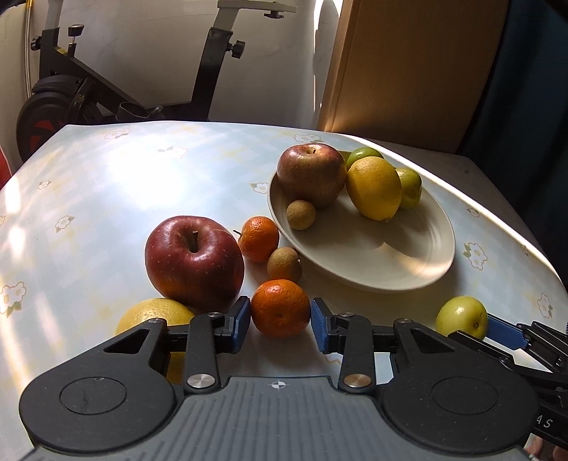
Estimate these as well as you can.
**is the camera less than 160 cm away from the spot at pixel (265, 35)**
yes

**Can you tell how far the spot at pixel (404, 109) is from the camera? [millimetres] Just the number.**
409

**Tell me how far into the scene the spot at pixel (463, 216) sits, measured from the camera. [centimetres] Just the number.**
30.5

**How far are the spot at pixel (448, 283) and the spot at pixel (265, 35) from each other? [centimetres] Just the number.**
96.6

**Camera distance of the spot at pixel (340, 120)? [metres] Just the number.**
0.432

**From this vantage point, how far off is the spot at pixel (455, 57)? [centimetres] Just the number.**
31.5

